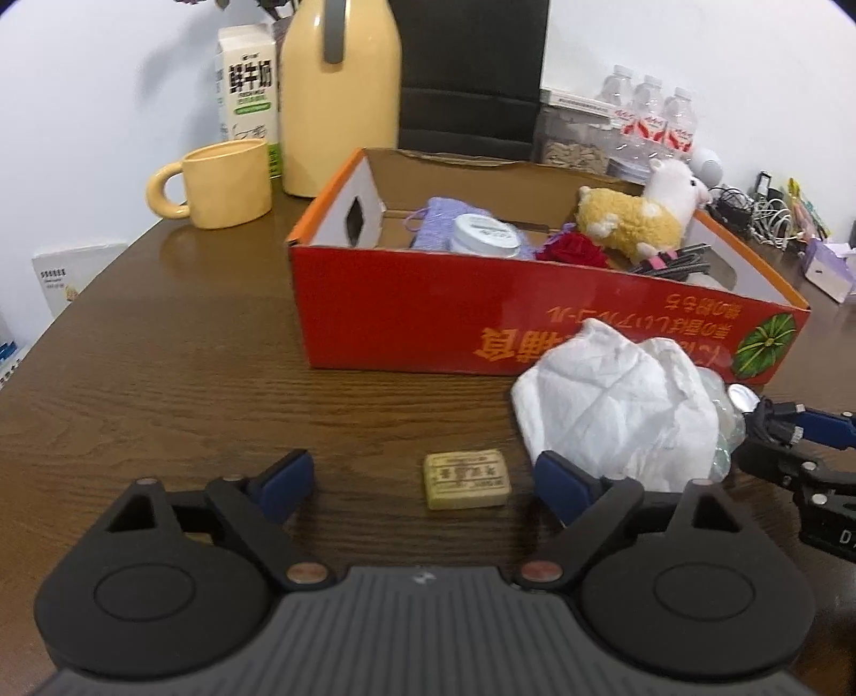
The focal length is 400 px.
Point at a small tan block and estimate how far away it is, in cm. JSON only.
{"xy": [467, 478], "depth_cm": 14.9}
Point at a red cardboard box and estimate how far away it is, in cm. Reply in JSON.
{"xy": [407, 311], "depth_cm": 18.0}
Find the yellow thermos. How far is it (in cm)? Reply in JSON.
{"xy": [343, 97], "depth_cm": 34.3}
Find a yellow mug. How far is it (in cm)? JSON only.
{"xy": [225, 182], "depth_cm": 32.6}
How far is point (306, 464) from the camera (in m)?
0.133
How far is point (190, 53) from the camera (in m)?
0.458
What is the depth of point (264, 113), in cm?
42.6
